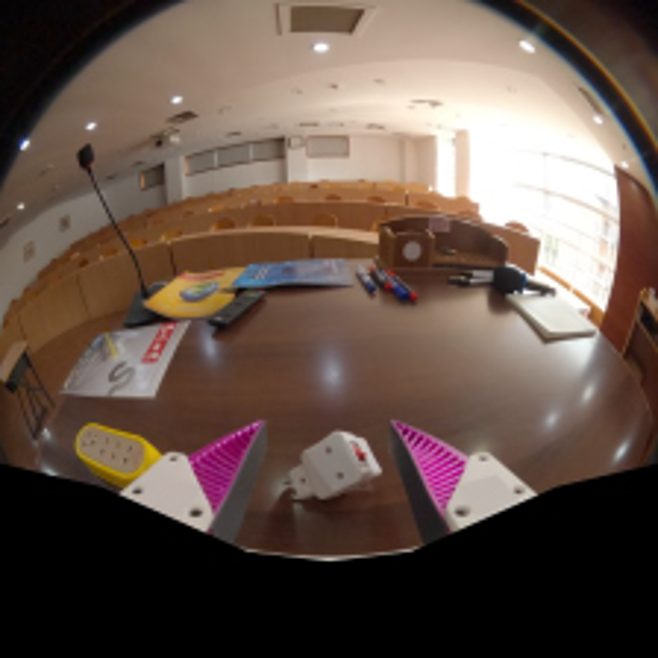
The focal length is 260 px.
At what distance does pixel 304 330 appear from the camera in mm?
425

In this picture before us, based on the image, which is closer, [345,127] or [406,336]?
[406,336]

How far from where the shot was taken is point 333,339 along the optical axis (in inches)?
15.80

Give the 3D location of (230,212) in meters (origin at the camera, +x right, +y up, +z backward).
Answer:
(-1.396, 1.625, -3.187)

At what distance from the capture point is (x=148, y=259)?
7.584ft

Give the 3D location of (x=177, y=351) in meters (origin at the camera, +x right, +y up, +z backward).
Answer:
(-0.256, -0.039, -0.379)

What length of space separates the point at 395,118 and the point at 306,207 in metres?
3.171

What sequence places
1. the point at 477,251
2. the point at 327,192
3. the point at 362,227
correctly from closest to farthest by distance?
the point at 477,251, the point at 362,227, the point at 327,192

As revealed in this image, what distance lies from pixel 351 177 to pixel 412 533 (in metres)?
7.432

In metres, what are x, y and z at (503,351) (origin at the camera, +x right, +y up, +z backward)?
(0.288, -0.038, -0.352)

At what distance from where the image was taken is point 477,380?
0.995 ft

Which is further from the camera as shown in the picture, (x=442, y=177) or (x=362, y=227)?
(x=442, y=177)

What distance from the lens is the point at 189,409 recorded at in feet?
0.903

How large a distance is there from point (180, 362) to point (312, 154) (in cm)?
725.7

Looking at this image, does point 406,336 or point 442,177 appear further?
point 442,177

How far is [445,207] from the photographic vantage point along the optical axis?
10.899 ft

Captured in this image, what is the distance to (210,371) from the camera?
33.9 centimetres

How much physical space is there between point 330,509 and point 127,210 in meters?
9.344

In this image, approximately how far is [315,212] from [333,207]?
239 millimetres

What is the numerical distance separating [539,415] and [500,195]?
219.71 inches

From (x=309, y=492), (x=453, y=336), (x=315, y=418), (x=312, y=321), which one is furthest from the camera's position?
(x=312, y=321)

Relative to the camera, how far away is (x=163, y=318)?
0.471 metres

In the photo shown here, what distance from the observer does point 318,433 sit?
0.832 ft
